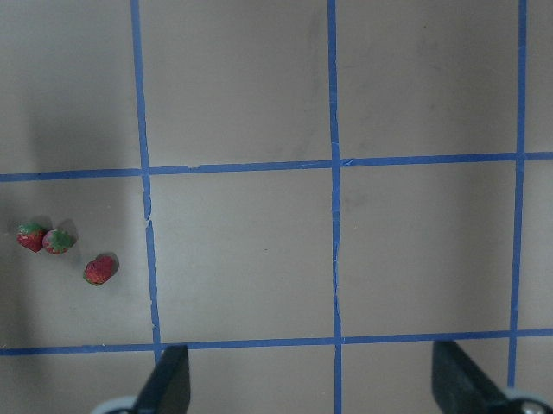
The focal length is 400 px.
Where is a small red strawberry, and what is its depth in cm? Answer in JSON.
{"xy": [31, 233], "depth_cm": 49.8}
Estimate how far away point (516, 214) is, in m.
0.522
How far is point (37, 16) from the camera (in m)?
0.492
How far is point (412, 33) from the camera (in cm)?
49.5
